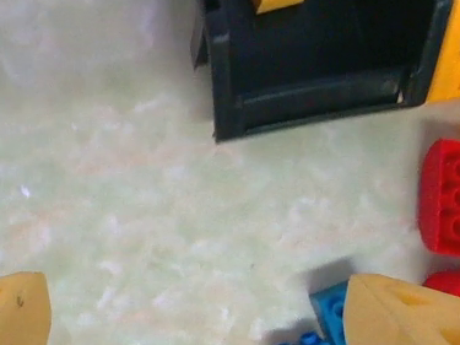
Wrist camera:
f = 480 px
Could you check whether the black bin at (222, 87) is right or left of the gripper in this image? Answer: right
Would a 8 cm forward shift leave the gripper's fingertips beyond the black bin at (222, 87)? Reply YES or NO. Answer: NO
